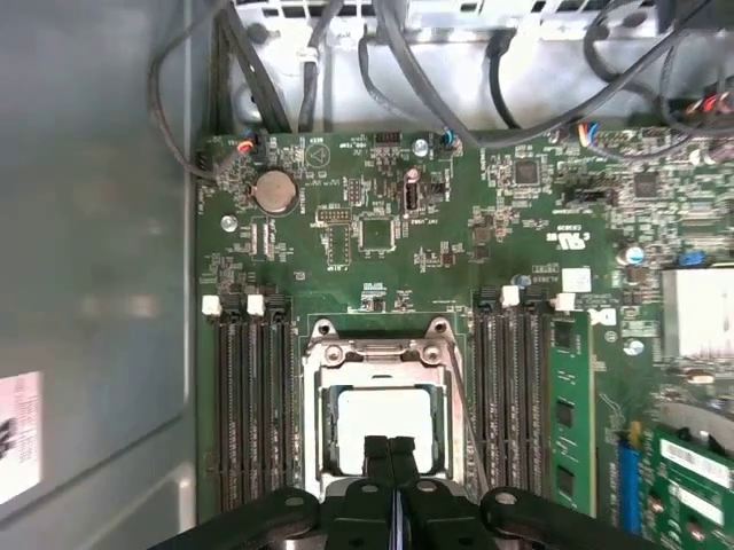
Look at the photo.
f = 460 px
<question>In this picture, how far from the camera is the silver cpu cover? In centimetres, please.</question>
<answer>21.3 centimetres</answer>
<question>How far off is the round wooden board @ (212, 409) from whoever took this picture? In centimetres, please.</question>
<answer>no round wooden board visible</answer>
